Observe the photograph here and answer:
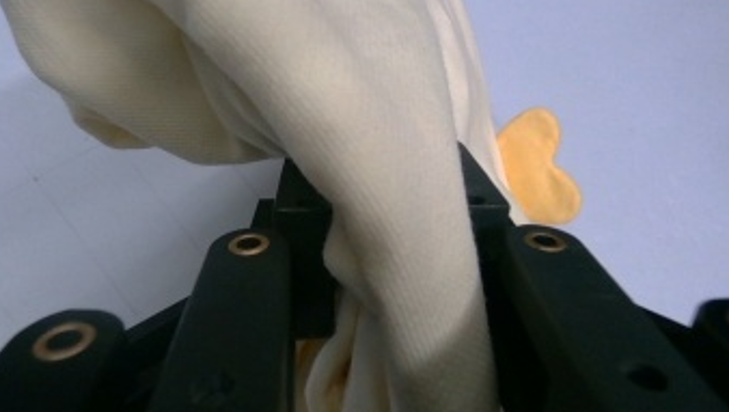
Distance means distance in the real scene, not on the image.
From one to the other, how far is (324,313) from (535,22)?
0.24 meters

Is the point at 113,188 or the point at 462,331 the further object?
the point at 113,188

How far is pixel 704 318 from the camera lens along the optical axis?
6.6 centimetres

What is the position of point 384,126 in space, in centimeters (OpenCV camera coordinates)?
(0.3, -1.3, 7.9)

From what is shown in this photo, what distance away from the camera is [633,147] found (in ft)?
0.85

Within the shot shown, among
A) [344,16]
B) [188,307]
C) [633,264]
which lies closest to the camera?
[188,307]

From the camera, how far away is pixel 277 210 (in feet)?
0.28

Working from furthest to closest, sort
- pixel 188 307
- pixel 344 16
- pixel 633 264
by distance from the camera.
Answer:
pixel 633 264 > pixel 344 16 > pixel 188 307

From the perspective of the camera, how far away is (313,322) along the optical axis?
0.307 ft

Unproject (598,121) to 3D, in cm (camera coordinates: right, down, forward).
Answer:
(12.7, -4.6, 25.7)

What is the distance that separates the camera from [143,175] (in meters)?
0.17

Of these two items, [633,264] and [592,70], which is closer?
[633,264]

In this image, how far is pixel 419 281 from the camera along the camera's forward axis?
7.4 cm

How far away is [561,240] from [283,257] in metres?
0.05

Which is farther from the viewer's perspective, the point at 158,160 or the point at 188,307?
the point at 158,160

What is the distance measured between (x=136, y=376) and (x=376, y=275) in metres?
0.04

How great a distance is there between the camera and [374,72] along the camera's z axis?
85 mm

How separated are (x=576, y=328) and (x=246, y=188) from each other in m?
0.14

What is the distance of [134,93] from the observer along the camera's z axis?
0.09 metres

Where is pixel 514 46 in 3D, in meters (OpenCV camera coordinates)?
(0.082, -0.087, 0.258)

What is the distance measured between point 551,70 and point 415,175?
0.707 feet

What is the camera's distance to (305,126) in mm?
73

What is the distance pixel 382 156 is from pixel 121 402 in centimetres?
5.1
